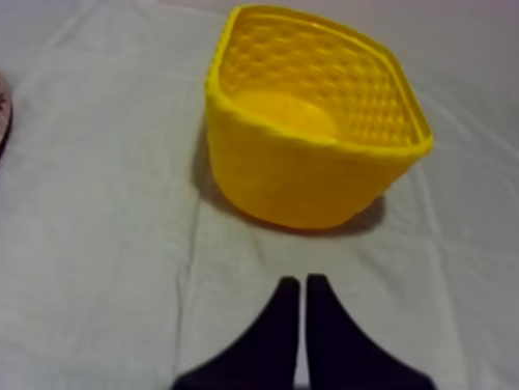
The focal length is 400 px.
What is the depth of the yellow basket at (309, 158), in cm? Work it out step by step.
True size ≈ 15.4 cm
Edge pixels: (206, 90), (415, 159)
Size in the image = √((415 - 206)² + (159 - 90)²) = 220 px
Distance from the camera = focal length × true size / size in the image = 400 × 15.4 / 220 = 28.0 cm
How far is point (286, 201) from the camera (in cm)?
30.3
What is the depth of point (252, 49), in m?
0.40
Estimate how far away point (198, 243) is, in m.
0.30
